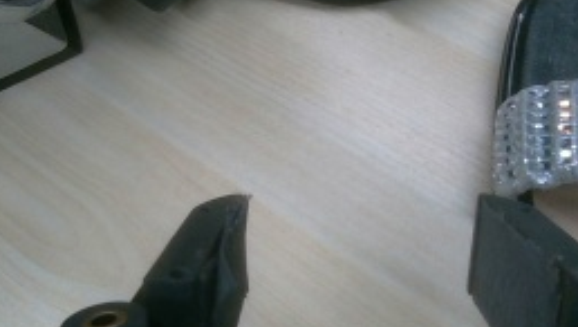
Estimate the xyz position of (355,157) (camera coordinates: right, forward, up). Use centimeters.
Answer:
(2.2, 15.7, 0.2)

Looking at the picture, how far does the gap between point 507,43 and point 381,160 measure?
0.169 ft

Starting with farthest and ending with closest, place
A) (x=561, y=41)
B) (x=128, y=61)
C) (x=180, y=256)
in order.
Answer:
(x=128, y=61) > (x=561, y=41) > (x=180, y=256)

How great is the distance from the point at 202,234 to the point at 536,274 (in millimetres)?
56

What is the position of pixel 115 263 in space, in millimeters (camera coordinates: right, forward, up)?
(-57, 161, -33)

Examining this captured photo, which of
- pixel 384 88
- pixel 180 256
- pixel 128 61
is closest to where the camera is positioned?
pixel 180 256

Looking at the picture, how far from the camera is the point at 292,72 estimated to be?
6.70 inches

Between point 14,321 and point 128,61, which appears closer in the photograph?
point 14,321

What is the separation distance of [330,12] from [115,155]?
0.09 m

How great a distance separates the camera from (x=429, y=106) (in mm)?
158

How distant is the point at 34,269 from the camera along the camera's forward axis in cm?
16.6

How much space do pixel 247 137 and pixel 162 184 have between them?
33mm

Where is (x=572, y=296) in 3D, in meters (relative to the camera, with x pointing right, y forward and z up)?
(0.040, 0.066, -0.019)

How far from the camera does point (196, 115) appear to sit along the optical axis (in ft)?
0.56

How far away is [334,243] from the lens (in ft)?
0.49

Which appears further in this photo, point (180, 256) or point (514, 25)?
point (514, 25)

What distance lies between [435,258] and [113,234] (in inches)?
4.14

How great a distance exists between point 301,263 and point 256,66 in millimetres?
71

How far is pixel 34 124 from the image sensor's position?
0.18 m

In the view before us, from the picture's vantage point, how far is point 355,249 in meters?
0.15

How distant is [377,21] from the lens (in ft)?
0.56

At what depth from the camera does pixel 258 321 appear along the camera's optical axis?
5.80 inches
